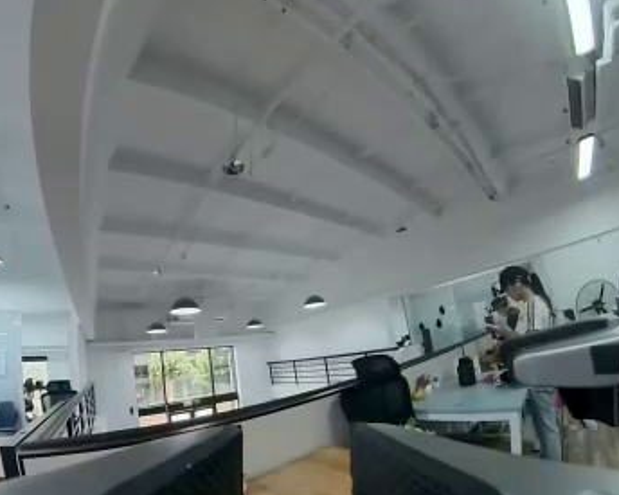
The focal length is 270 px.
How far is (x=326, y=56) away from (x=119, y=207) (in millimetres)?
3574

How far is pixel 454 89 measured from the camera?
2646 millimetres

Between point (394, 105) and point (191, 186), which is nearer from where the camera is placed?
point (394, 105)

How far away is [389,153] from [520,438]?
3739mm

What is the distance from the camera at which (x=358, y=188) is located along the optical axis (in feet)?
15.769

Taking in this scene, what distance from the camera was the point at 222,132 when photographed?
3.117 m

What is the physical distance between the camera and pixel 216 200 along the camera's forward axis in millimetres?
4281

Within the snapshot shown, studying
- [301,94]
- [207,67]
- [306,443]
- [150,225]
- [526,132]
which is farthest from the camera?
[150,225]

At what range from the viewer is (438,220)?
582.4 cm

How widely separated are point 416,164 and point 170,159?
11.814 ft

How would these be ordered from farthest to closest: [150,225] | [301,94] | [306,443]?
[150,225] > [301,94] > [306,443]

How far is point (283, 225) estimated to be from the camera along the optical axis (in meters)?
5.451

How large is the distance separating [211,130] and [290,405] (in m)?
3.054

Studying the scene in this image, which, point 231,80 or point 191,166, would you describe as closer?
point 231,80

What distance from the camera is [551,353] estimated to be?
0.136 m

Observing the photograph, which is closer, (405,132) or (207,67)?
(207,67)

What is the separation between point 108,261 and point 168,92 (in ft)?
13.502

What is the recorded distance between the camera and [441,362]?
7.418 ft

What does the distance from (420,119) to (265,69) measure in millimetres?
1717

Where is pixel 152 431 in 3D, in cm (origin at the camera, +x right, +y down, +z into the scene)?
(-57.0, 63.6, 74.2)

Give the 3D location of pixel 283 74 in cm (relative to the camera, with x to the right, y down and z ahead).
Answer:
(-24.2, -169.5, 250.4)

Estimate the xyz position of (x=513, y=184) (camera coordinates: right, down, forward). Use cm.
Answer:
(395.4, -136.5, 466.7)

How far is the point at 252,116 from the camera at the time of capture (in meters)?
2.744
